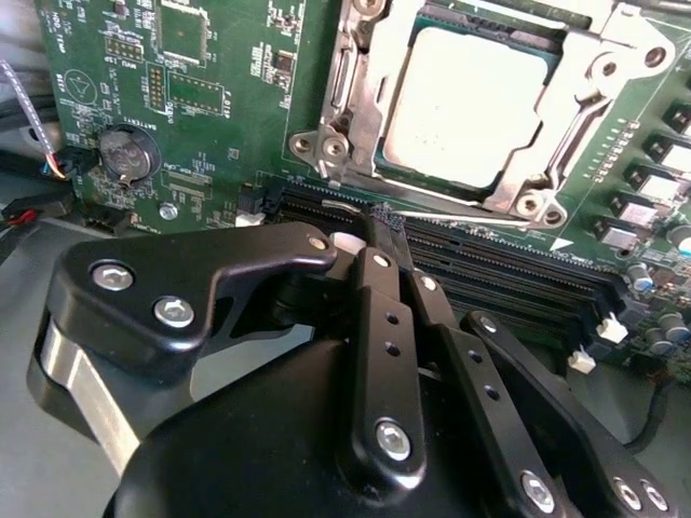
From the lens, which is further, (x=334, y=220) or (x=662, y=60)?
(x=334, y=220)

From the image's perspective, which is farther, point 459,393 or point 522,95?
point 522,95

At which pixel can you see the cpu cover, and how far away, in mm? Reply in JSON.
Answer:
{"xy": [588, 120], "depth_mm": 128}

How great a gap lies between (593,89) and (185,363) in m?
0.130

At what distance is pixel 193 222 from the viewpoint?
0.185 meters

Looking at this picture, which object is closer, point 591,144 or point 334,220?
point 591,144

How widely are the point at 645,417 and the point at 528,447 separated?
0.465 feet

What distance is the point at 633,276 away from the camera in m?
0.157

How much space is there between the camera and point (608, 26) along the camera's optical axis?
4.53 inches

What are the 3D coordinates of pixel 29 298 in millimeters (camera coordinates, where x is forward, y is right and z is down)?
(157, -117, 16)

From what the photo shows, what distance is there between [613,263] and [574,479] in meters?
0.106

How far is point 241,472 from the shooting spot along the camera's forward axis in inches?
2.24

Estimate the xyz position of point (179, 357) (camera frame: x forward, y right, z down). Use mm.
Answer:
(69, -27, 16)

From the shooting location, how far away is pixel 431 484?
0.068 meters

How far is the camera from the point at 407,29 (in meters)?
0.120

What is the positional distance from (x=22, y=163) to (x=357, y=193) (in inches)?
6.50

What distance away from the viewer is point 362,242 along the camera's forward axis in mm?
135

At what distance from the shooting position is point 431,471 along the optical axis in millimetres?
70
